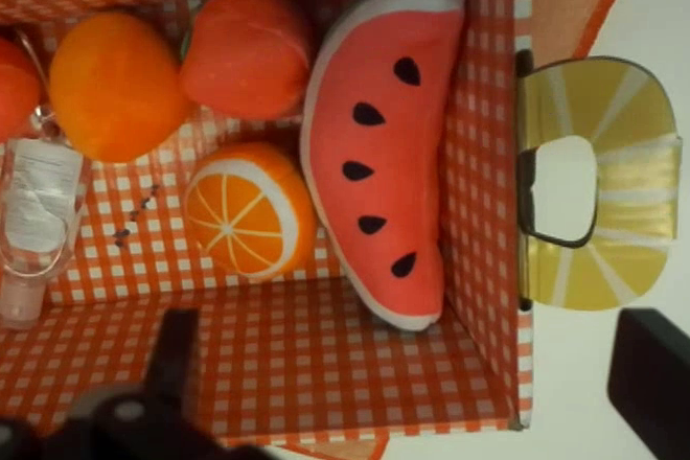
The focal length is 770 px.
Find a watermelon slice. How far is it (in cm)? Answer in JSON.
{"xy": [378, 166], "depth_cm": 26.1}
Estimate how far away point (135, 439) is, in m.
0.11
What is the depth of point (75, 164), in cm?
32.9
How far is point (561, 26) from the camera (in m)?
0.31
